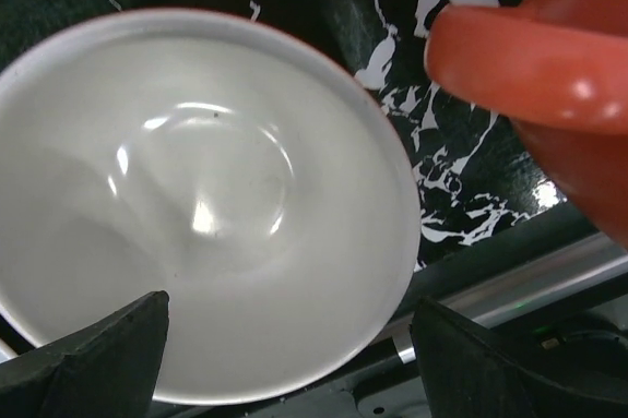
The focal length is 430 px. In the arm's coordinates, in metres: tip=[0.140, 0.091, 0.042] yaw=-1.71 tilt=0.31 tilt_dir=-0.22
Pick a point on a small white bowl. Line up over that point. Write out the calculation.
Small white bowl: at (181, 152)
Spot straight below the gripper: (286, 308)
Error right in the image ≈ -0.035 m
Error up in the image ≈ 0.048 m
Image right, in the arm's axes = (cos(yaw), sin(yaw)) = (cos(-1.71), sin(-1.71)) = (-0.139, -0.990)
Image up, in the arm's axes = (-sin(yaw), cos(yaw)) = (0.990, -0.139)
Move = error right · image right + error up · image up = -0.035 · (-0.139, -0.990) + 0.048 · (0.990, -0.139) = (0.052, 0.028) m
New position = tip + move = (0.140, 0.091) + (0.052, 0.028) = (0.192, 0.119) m
Distance to move = √(0.052² + 0.028²) = 0.059 m
Lined up before moving (within 0.02 m)? 0.059 ≥ 0.02, so no
